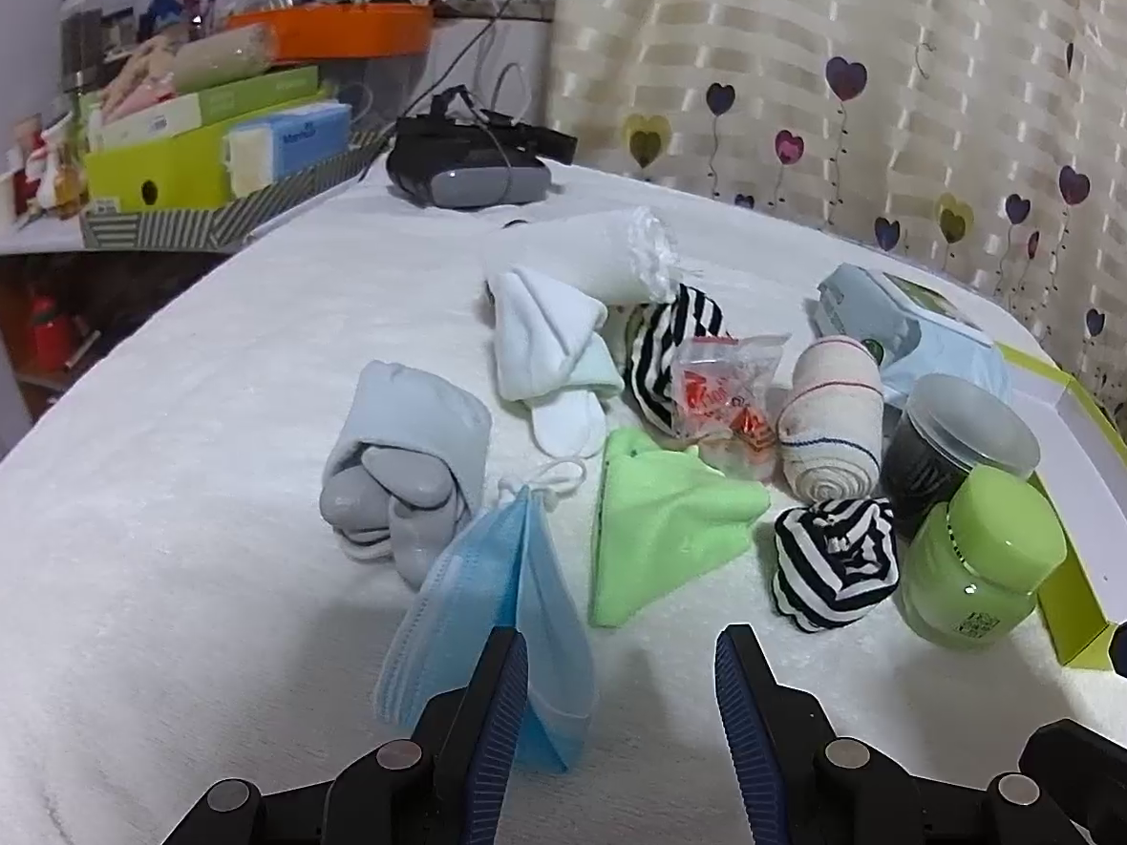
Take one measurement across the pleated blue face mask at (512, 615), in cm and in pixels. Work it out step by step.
Actual size ≈ 4.9 cm
Edges: (420, 588), (587, 638)
Size in the image = √((587 - 420)² + (638 - 588)²) = 174 px
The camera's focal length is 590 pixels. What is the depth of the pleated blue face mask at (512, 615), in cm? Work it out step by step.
Depth = focal length × actual size / size in the image = 590 × 4.9 / 174 = 16.6 cm
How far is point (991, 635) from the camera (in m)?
0.19
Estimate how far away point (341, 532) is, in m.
0.18
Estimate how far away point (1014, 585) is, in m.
0.18
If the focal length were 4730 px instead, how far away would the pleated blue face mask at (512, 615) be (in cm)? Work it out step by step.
Depth = focal length × actual size / size in the image = 4730 × 4.9 / 174 = 133.2 cm
